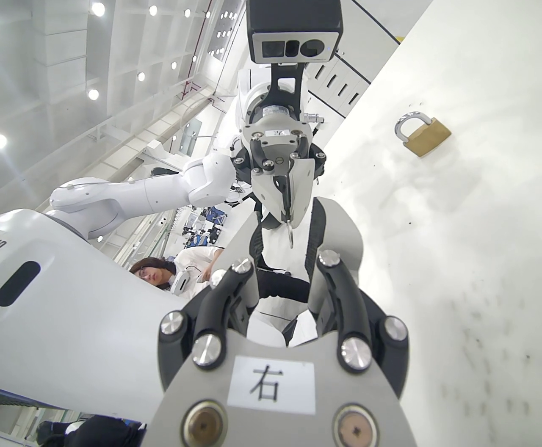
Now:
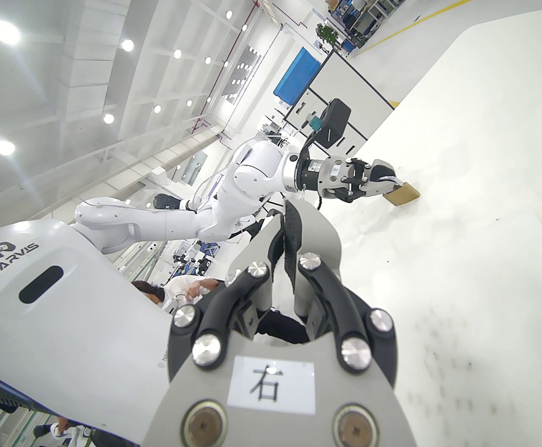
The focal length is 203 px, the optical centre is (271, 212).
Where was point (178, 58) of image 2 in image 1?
[154, 15]
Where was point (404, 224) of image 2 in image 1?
[432, 175]
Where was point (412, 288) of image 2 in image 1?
[446, 256]
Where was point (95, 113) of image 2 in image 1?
[79, 90]
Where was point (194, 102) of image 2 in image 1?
[179, 64]
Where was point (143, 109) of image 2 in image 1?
[127, 79]
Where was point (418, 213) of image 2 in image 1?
[450, 160]
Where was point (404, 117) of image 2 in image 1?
[423, 40]
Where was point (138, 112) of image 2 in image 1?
[122, 83]
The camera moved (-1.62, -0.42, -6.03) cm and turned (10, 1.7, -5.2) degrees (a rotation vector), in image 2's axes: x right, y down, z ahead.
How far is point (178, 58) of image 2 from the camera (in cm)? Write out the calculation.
In image 1: (154, 15)
Lens distortion: too large to triangulate
Depth by eye ≈ 420.1 cm
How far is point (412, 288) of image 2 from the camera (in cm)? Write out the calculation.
In image 1: (446, 256)
Lens distortion: too large to triangulate
Depth by eye ≈ 24.1 cm
